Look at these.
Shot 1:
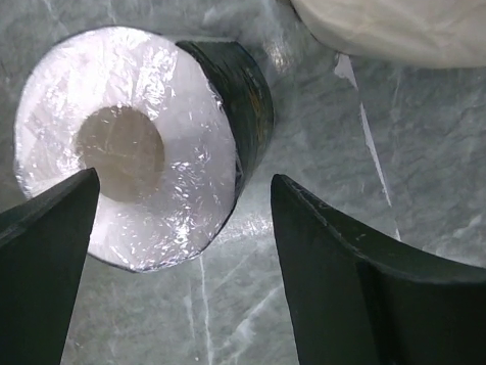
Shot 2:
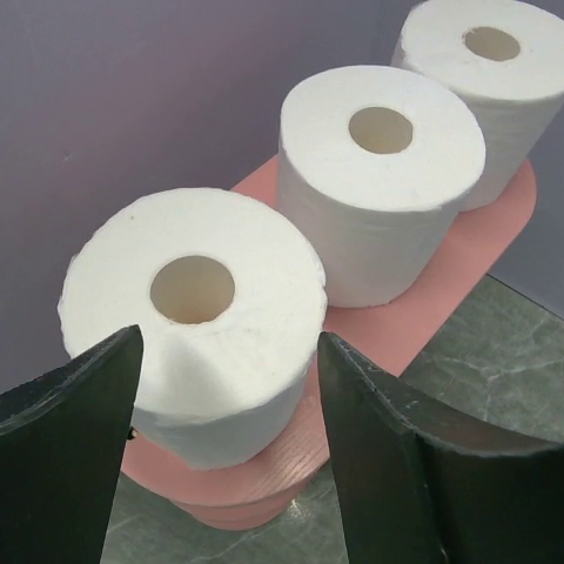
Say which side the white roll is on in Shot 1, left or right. left
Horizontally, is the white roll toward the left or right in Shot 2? right
